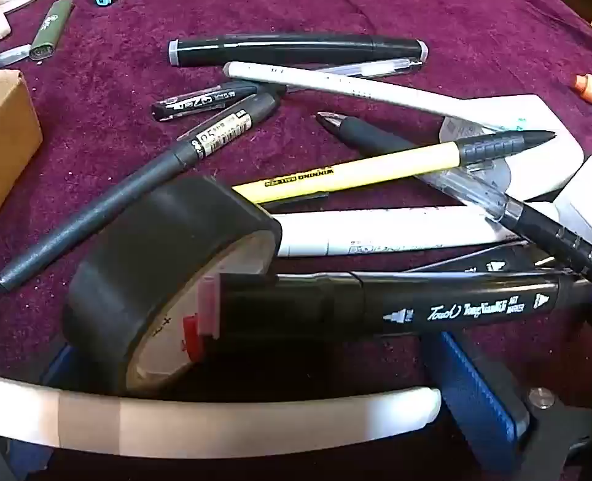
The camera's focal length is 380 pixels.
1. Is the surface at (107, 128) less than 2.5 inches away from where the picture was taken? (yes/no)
no
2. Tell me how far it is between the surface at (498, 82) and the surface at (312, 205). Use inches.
approximately 6.5 inches
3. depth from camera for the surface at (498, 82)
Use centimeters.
approximately 20.1 centimeters
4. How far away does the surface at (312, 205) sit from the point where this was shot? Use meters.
approximately 0.138 meters
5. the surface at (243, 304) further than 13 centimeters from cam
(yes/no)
no
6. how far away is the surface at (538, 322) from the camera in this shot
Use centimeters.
approximately 12.1 centimeters
